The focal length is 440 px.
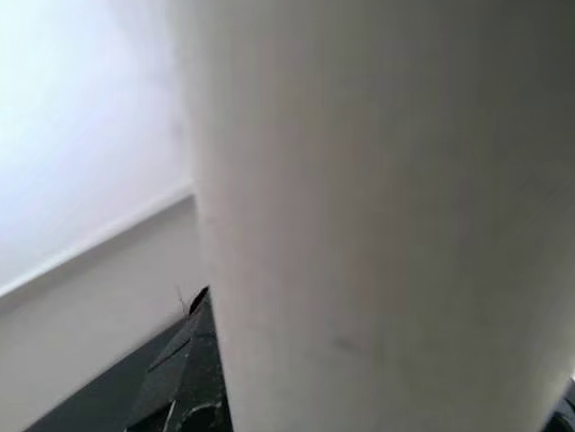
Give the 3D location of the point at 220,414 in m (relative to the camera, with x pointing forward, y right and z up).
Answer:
(0.062, -0.010, -0.028)

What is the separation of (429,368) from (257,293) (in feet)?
0.082

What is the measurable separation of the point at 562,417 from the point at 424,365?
0.085 feet

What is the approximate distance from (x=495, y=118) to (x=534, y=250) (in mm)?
16

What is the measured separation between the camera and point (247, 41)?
0.050 meters

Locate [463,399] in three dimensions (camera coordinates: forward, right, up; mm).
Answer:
(59, 24, -26)

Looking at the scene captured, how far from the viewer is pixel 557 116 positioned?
0.048 metres

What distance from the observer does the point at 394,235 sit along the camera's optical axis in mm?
51

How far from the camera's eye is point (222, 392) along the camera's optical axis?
63 millimetres

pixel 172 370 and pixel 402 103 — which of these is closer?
pixel 402 103

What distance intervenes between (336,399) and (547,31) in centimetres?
5.2

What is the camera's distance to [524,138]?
0.157 feet

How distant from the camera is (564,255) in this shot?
51 mm

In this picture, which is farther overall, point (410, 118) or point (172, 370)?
point (172, 370)

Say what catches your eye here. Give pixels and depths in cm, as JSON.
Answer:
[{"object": "leg", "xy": [366, 239], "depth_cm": 5.1}]

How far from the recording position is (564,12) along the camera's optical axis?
0.046m

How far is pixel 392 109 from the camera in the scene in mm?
49
